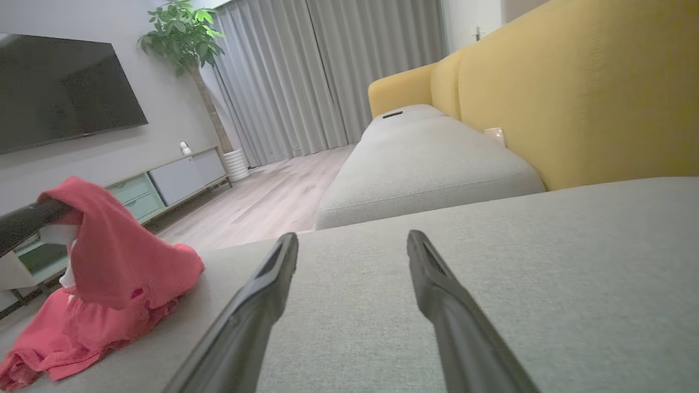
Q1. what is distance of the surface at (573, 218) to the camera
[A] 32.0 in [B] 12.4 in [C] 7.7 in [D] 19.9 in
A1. B

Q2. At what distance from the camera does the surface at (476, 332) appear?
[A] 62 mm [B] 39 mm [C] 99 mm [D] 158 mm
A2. A

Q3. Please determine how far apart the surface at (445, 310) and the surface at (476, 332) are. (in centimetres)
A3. 1.1 cm

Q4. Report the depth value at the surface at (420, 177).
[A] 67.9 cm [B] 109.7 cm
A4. A

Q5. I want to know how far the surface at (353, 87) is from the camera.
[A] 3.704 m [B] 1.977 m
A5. A

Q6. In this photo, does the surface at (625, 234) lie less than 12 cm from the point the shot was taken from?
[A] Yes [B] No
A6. B

